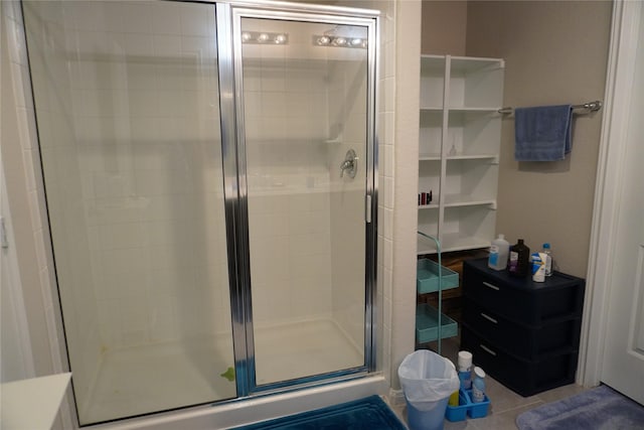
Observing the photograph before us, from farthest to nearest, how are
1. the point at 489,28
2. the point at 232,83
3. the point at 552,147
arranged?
the point at 489,28, the point at 552,147, the point at 232,83

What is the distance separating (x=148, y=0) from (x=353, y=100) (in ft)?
3.84

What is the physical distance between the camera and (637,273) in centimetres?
207

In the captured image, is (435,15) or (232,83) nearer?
(232,83)

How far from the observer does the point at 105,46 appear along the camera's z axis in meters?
2.27

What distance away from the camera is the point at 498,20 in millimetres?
2756

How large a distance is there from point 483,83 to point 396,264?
5.37 ft

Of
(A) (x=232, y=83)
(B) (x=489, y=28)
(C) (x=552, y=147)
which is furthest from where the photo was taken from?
(B) (x=489, y=28)

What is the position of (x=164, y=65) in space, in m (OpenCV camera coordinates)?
(-0.92, -0.87, 2.37)

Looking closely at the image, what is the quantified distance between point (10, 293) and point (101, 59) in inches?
56.6

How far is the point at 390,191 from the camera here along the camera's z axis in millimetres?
2006

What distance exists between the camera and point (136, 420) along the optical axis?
190cm

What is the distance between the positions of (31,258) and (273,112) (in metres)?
1.60

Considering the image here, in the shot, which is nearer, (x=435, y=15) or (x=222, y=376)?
(x=222, y=376)

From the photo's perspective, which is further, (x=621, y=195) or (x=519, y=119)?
(x=519, y=119)

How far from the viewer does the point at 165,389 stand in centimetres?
212

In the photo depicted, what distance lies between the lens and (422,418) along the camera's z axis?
1.89m

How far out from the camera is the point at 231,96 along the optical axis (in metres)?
1.87

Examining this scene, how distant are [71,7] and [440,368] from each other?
270cm

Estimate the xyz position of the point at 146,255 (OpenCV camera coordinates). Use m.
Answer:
(-1.08, 0.25, 2.51)

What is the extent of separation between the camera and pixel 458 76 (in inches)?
119

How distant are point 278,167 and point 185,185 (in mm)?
607

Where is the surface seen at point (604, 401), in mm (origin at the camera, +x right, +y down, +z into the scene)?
(1489, 982, 2146)
